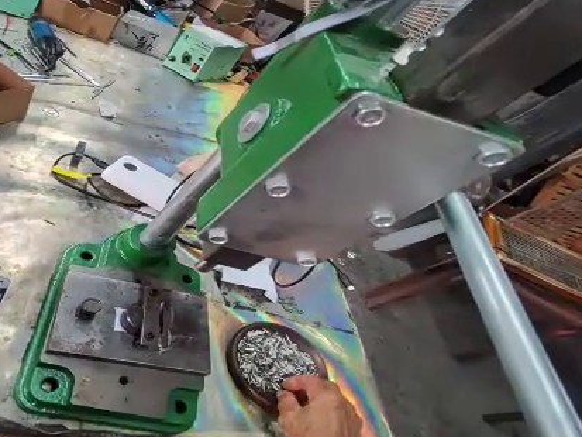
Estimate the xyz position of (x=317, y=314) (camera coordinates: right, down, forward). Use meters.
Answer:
(0.029, 0.165, 0.628)

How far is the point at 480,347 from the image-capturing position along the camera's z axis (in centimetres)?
184.0

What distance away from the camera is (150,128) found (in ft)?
2.361

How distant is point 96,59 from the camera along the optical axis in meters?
0.780

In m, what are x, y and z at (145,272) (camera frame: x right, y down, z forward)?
(-0.152, 0.079, 0.465)

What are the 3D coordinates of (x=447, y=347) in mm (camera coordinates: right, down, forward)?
(503, 596, 1853)

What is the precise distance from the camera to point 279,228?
0.248 metres

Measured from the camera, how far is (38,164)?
1.679 ft

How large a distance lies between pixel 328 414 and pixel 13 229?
1.257ft

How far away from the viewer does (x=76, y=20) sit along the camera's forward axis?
77.5 centimetres

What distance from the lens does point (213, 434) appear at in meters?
0.421

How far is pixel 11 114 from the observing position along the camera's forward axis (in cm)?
52.7

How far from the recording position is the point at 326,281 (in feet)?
2.268
